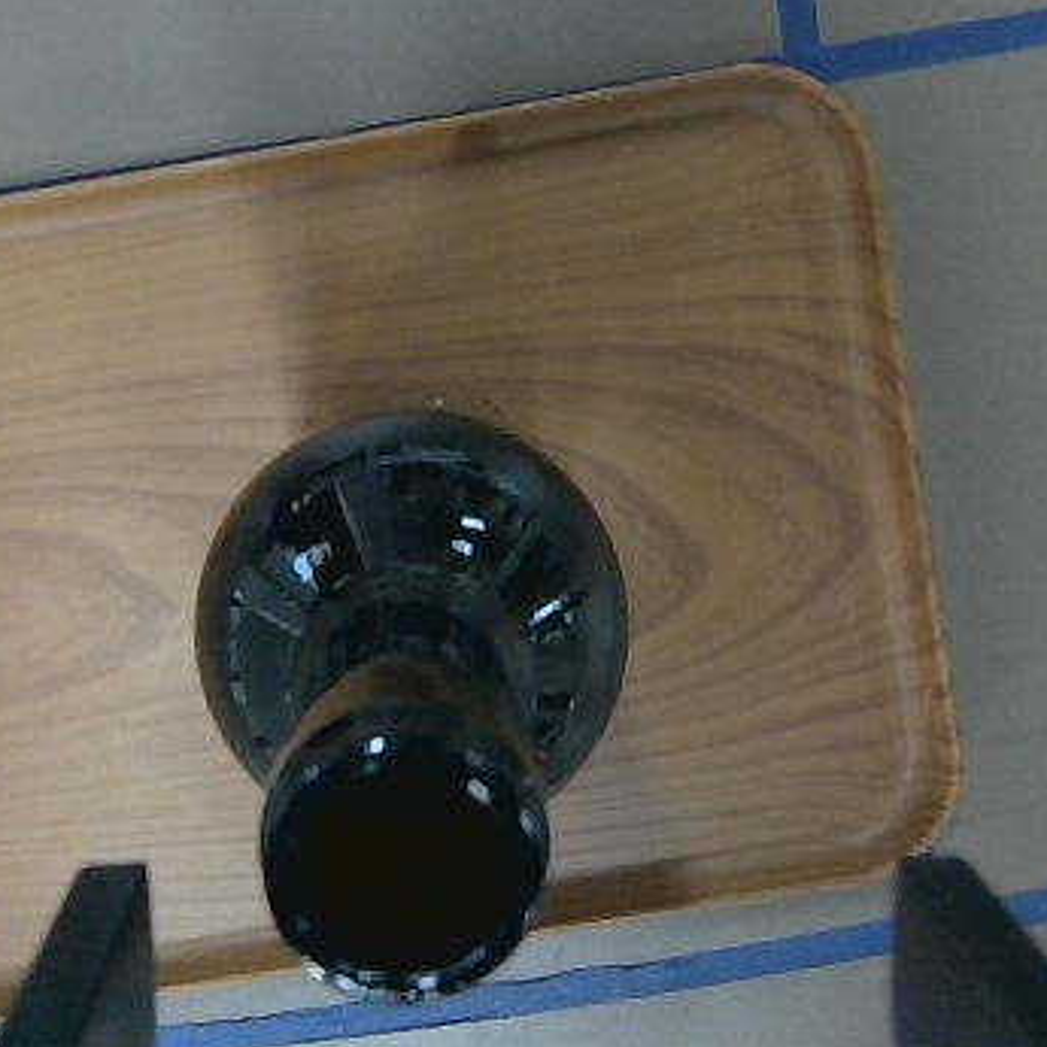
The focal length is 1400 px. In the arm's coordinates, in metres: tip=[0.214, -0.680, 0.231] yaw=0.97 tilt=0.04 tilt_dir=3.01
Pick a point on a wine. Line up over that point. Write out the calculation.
Wine: at (417, 599)
Spot straight below the gripper: (467, 556)
Gap right in the picture ~ -0.011 m
Gap up in the picture ~ 0.029 m, after correcting for the viewing angle (in raw pixels, the point is below the landing spot)
Picture right, in the arm's axes = (cos(yaw), sin(yaw)) = (cos(0.97), sin(0.97)) = (0.565, 0.825)
Picture up, in the arm's axes = (-sin(yaw), cos(yaw)) = (-0.825, 0.565)
Move = gap right * picture right + gap up * picture up = -0.011 * (0.565, 0.825) + 0.029 * (-0.825, 0.565) = (-0.030, 0.007) m
Goal = tip + move = (0.214, -0.680) + (-0.030, 0.007) = (0.184, -0.673) m
Length of the move = sqrt((-0.030)**2 + 0.007**2) = 0.031 m
Lined up before the move (within 0.02 m)? 0.031 >= 0.02, so no
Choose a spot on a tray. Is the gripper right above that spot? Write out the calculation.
Tray: at (1, 429)
Spot straight below the gripper: (467, 556)
Gap right in the picture ~ -0.128 m
Gap up in the picture ~ 0.036 m
Picture right, in the arm's axes = (cos(yaw), sin(yaw)) = (cos(0.97), sin(0.97)) = (0.565, 0.825)
Picture up, in the arm's axes = (-sin(yaw), cos(yaw)) = (-0.825, 0.565)
Move = gap right * picture right + gap up * picture up = -0.128 * (0.565, 0.825) + 0.036 * (-0.825, 0.565) = (-0.102, -0.085) m
Goal = tip + move = (0.214, -0.680) + (-0.102, -0.085) = (0.112, -0.765) m
Length of the move = sqrt((-0.102)**2 + (-0.085)**2) = 0.133 m
Lined up (within 0.02 m)? 0.133 >= 0.02, so no
